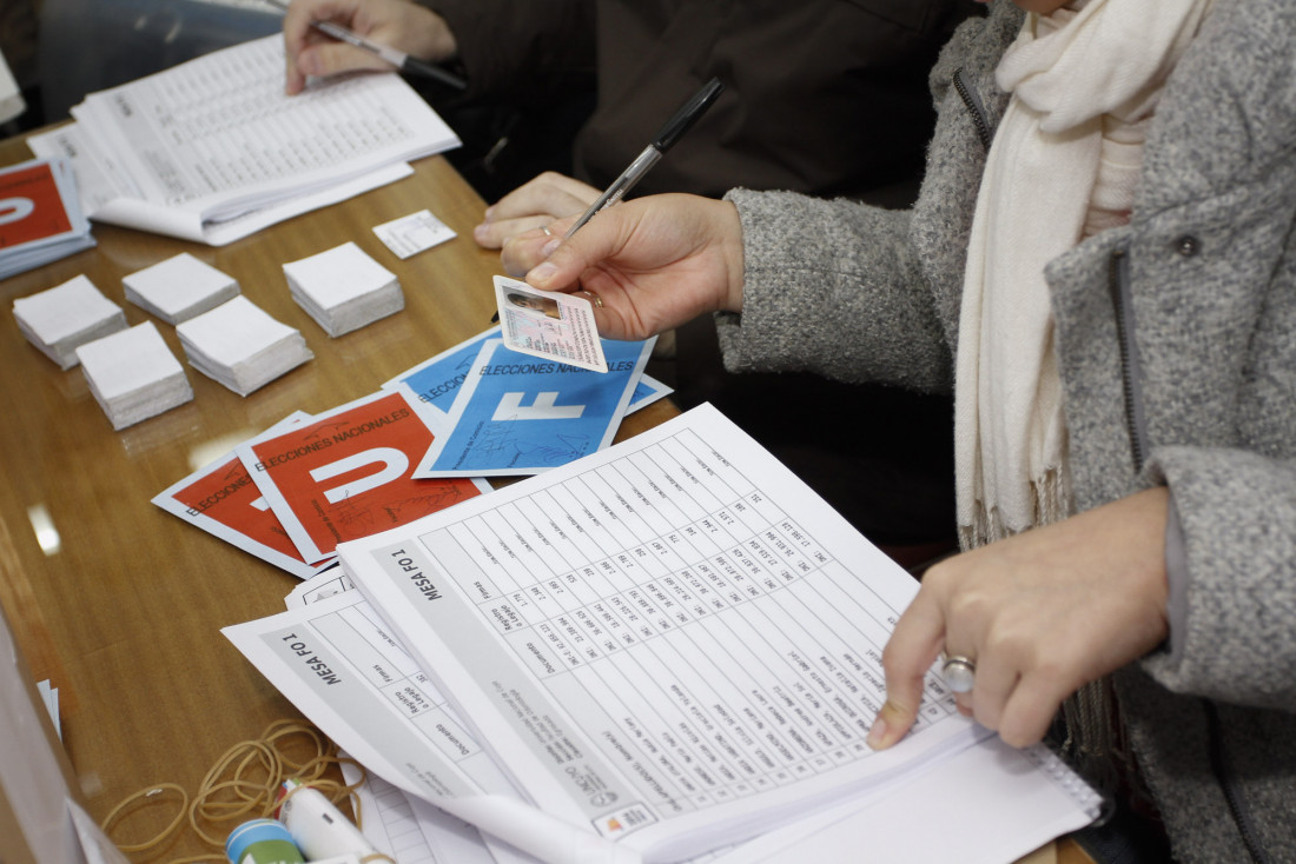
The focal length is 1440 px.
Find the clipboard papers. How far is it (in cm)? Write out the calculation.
Location: (238, 144)
Opposite edges: (37, 152), (444, 125)
Span in pixels = √((444 − 37)² + (152 − 125)²) = 408 px
True span ≈ 39.0 cm
Depth = focal length × true span / span in pixels = 1440 × 39.0 / 408 = 137.6 cm
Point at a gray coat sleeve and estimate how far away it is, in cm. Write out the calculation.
Location: (833, 296)
Opposite edges: (727, 197), (950, 369)
Span in pixels = √((950 − 727)² + (369 − 197)²) = 282 px
True span ≈ 21.8 cm
Depth = focal length × true span / span in pixels = 1440 × 21.8 / 282 = 111.3 cm
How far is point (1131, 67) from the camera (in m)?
0.910
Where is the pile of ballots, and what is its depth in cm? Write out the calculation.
Location: (410, 447)
Opposite edges: (189, 520), (643, 370)
Span in pixels = √((643 − 189)² + (520 − 370)²) = 478 px
True span ≈ 34.5 cm
Depth = focal length × true span / span in pixels = 1440 × 34.5 / 478 = 103.9 cm
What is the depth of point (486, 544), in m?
0.925
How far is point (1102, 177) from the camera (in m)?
0.961
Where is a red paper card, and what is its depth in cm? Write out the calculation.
Location: (350, 473)
Opposite edges: (257, 484), (482, 480)
Span in pixels = √((482 − 257)² + (484 − 480)²) = 225 px
True span ≈ 16.1 cm
Depth = focal length × true span / span in pixels = 1440 × 16.1 / 225 = 103.0 cm
